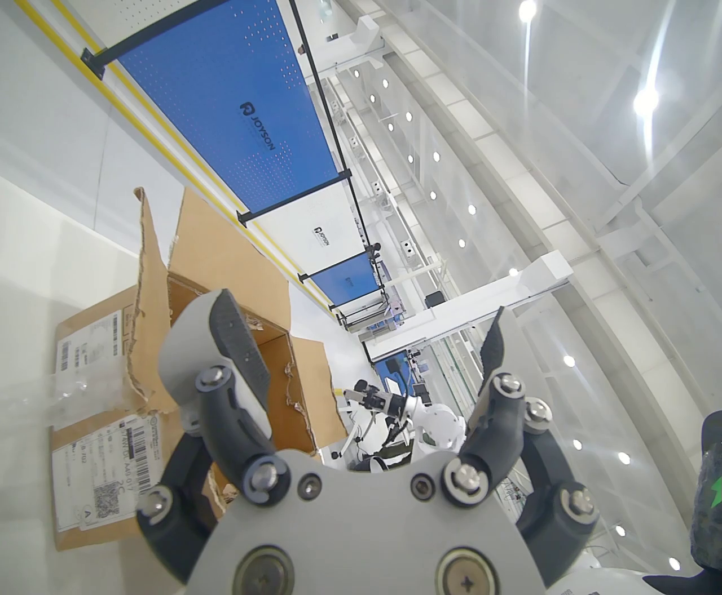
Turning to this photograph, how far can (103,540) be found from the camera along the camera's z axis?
0.194 m

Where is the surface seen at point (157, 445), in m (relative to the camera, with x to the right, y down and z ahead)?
(-0.180, 0.126, 0.218)

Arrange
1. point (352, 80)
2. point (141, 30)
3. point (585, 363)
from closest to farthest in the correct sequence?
point (141, 30)
point (585, 363)
point (352, 80)

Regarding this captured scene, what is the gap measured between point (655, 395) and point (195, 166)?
23.789ft

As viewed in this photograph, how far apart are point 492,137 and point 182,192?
6.752m

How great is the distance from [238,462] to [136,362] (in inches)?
5.03

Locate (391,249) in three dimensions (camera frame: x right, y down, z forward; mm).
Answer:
(689, -1407, 7850)

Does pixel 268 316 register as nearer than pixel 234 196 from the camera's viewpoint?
Yes

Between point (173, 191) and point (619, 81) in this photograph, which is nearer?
point (173, 191)

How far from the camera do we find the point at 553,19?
4.078 meters

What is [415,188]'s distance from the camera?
8602mm

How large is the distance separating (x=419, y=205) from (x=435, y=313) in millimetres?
3994

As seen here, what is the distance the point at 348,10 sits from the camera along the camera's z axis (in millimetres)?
7307

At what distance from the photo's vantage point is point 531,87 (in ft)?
16.811

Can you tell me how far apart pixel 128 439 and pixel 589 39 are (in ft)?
21.982

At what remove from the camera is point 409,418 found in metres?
0.635

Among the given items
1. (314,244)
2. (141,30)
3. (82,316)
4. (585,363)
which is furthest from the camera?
(585,363)

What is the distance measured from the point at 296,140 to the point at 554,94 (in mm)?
5564

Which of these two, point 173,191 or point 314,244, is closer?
point 173,191

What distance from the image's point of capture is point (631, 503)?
16.618 ft

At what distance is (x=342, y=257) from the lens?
146.01 inches

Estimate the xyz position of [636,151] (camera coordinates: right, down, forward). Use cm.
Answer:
(436.0, -238.0, 399.5)

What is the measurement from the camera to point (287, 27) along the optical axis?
153.5cm
